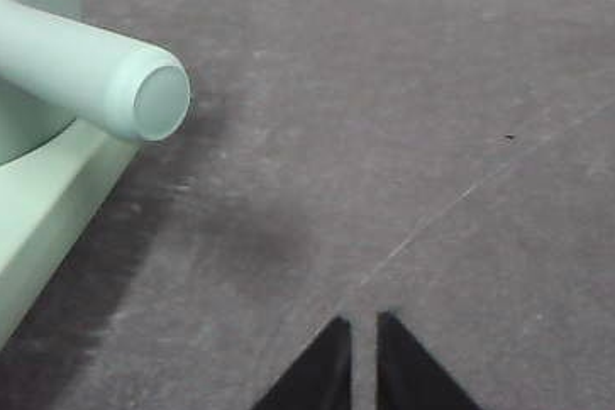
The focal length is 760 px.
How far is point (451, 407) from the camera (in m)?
0.090
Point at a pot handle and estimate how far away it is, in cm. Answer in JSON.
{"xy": [119, 83], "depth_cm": 23.1}
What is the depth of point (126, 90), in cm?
23.0
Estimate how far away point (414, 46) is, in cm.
57.8
